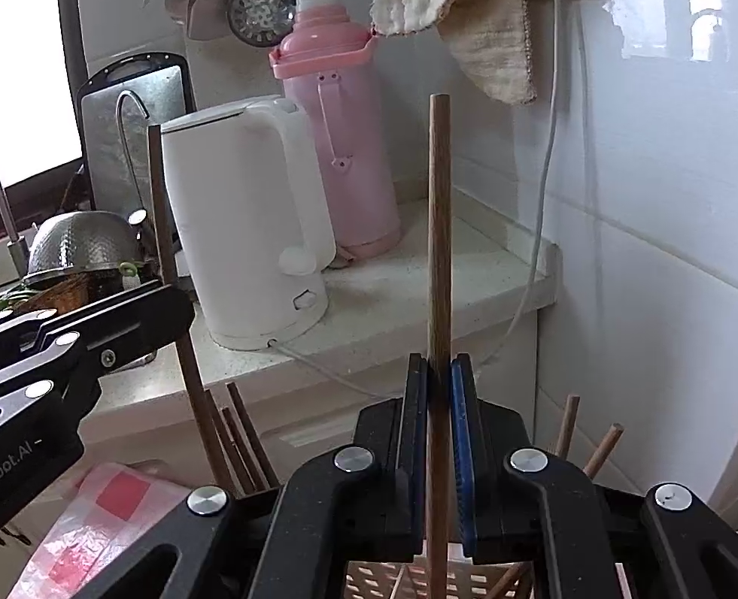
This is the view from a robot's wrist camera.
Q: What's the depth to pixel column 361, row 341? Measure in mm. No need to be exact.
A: Relative to the camera, pixel column 361, row 341 sits at a depth of 483 millimetres.
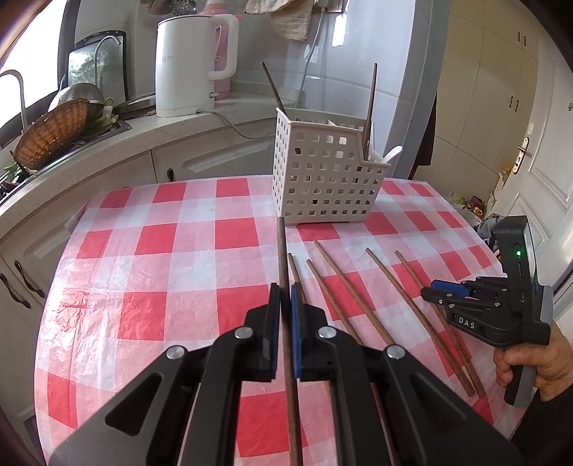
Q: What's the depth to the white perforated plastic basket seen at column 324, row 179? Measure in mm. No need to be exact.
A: Relative to the camera, the white perforated plastic basket seen at column 324, row 179 sits at a depth of 265 millimetres.
